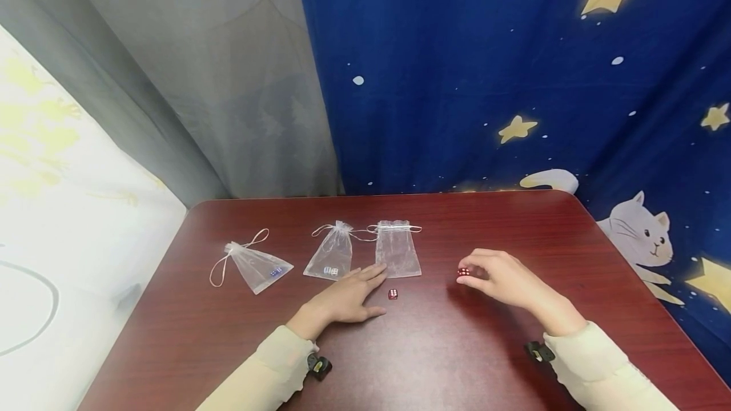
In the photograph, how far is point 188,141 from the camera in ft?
2.059

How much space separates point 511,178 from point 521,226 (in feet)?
0.458

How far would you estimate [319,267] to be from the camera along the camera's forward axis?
549 millimetres

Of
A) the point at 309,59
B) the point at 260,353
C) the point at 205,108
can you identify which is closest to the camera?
the point at 260,353

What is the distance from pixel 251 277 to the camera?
0.533 meters

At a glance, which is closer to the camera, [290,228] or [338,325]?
[338,325]

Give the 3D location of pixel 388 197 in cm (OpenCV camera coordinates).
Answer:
(4.3, -2.3, 71.1)

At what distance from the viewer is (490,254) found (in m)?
0.432

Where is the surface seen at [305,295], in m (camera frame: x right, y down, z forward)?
(-0.130, 0.196, 0.525)

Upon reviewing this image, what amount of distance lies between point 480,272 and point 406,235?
18.4 cm

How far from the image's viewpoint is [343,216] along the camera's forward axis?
0.661 metres

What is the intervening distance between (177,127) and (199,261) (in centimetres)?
33.5

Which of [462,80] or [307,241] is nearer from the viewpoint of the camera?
[462,80]

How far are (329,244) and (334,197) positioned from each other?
0.198m

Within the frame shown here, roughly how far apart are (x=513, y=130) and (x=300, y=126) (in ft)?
1.439

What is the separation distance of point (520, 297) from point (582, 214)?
42.6 centimetres

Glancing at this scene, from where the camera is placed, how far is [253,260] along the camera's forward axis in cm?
55.7

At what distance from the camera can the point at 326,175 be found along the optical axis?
647mm

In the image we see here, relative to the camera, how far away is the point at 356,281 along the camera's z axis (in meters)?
0.488

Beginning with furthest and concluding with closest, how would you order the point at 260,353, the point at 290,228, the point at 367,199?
1. the point at 367,199
2. the point at 290,228
3. the point at 260,353

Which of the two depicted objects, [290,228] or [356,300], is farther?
[290,228]

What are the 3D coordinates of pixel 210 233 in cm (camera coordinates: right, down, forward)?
(-37.5, 7.4, 62.4)

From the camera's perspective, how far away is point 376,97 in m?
0.481
